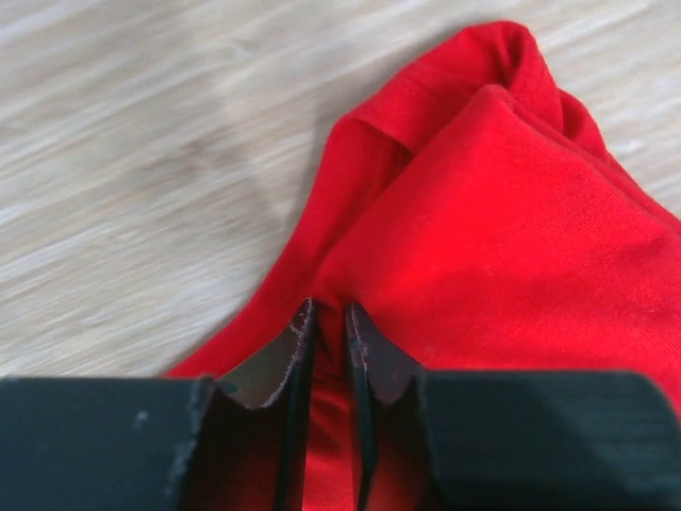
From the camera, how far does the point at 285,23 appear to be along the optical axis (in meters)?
0.125

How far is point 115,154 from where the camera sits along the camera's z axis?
0.439 feet

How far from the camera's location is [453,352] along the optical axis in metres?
0.142

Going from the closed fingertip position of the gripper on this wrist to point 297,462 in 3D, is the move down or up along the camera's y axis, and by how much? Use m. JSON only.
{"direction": "down", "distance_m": 0.022}

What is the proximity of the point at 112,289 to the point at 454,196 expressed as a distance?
12.2 cm

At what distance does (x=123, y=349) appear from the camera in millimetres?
156

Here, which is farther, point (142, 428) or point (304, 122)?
point (304, 122)

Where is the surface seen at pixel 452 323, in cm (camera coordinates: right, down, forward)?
(3.7, 2.2, 13.9)

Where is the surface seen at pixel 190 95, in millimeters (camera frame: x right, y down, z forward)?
(-47, -51, 130)

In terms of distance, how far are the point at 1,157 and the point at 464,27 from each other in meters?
0.152

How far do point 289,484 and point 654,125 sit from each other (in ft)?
0.524

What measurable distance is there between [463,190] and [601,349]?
7.8 cm

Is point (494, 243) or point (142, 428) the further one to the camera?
point (494, 243)

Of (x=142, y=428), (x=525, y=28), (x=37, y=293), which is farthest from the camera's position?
(x=37, y=293)

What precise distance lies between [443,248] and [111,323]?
0.397 feet

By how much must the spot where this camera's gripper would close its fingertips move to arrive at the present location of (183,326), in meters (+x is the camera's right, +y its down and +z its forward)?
(-0.055, 0.007, 0.005)

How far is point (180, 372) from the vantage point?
0.156 meters

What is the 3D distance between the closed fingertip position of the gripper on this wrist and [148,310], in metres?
0.067

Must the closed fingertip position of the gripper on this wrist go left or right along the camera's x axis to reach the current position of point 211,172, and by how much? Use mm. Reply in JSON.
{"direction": "left", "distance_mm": 40}

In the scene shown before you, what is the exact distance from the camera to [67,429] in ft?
0.102

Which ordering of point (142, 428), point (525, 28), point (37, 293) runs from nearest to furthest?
point (142, 428)
point (525, 28)
point (37, 293)

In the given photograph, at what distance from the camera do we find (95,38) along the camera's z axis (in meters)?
0.123

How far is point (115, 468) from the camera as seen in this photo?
0.029 metres

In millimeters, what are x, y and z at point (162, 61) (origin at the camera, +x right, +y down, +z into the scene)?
(-55, -60, 126)

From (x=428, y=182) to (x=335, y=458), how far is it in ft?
0.326

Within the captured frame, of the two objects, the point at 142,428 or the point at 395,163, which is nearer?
the point at 142,428

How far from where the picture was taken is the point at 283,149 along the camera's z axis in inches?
5.38
